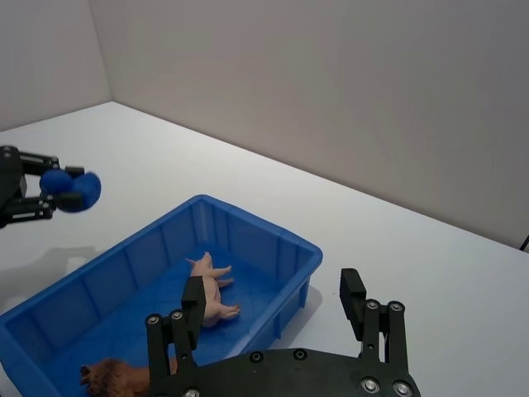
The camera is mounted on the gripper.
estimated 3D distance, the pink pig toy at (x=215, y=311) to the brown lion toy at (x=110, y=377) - 103 millimetres.
